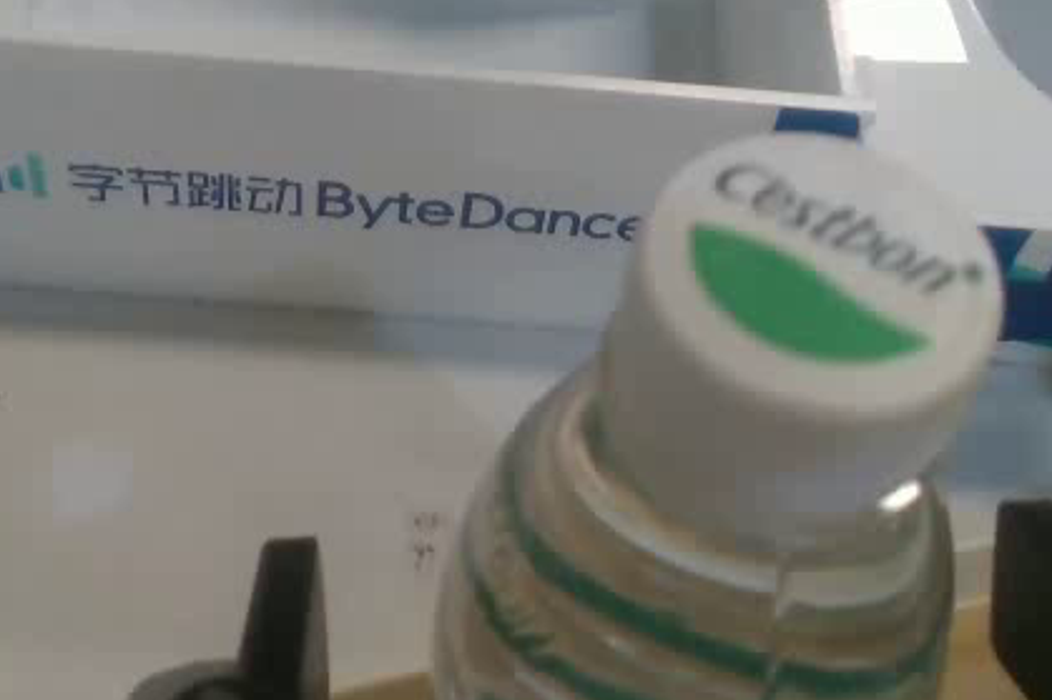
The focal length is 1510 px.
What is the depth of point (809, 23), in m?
0.334
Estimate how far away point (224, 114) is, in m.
0.309
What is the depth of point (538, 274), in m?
0.346
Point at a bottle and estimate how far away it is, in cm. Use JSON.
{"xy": [694, 610], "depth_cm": 15.4}
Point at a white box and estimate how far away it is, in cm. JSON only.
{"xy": [382, 33], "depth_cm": 41.7}
